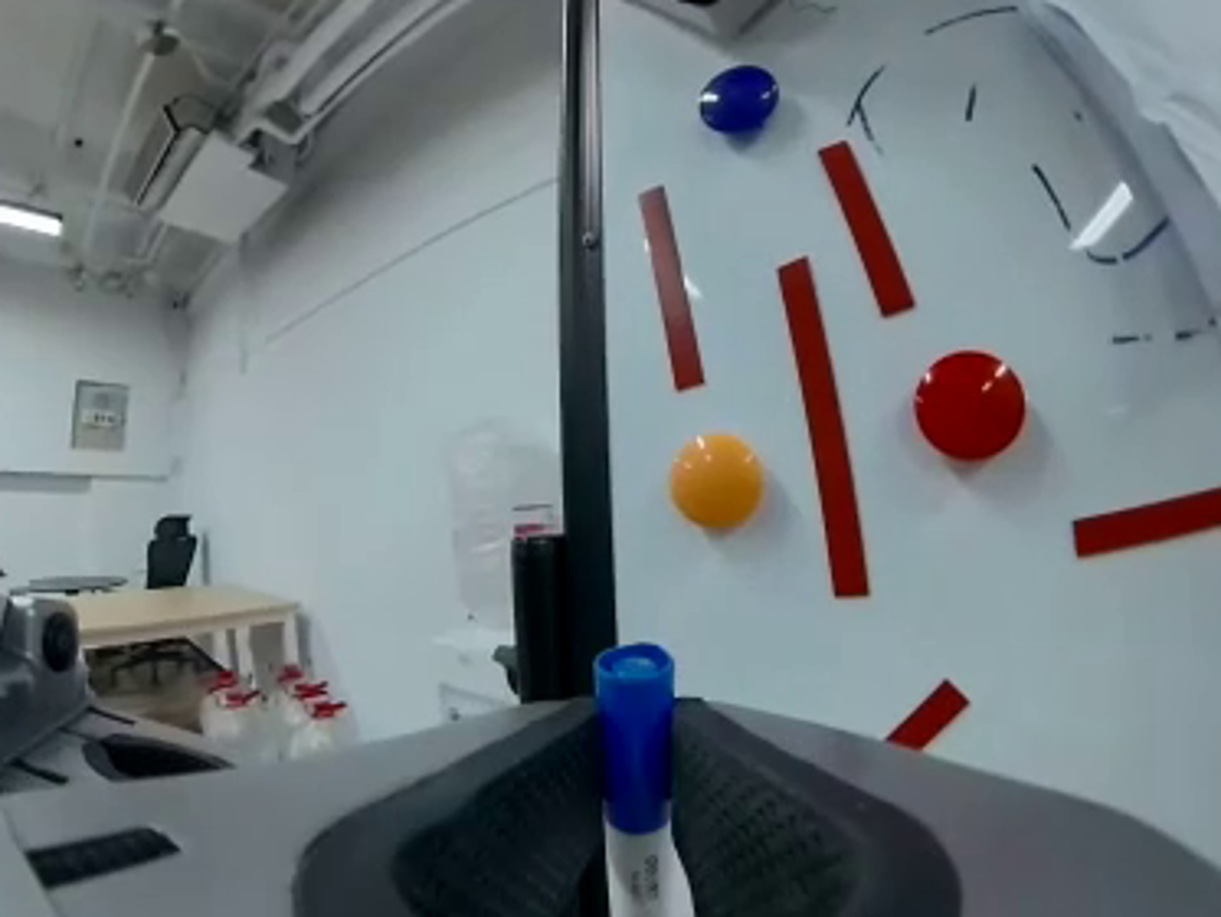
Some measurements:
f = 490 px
closer to camera: the blue cap at pixel (636,679) or the orange magnet at pixel (715,483)? -> The blue cap.
How wide do my fingers need to spread to hold the orange magnet at pixel (715,483)? A rough figure will do. -> Roughly 0.03 m.
What's the depth to the red magnet at pixel (970,401)? A rough figure will do. -> Roughly 0.12 m.
